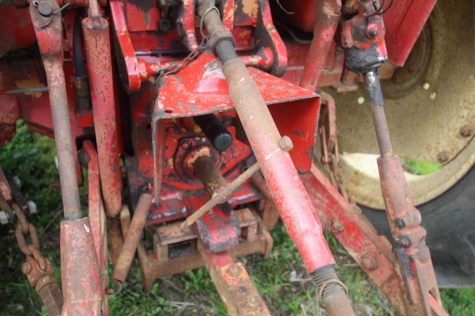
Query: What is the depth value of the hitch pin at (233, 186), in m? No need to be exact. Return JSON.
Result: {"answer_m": 1.02}
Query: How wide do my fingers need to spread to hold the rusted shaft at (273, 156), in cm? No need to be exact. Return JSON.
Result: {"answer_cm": 4}
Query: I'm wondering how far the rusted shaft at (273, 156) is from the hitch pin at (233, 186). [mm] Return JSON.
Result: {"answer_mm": 102}
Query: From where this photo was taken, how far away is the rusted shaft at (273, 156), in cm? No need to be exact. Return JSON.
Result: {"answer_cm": 95}
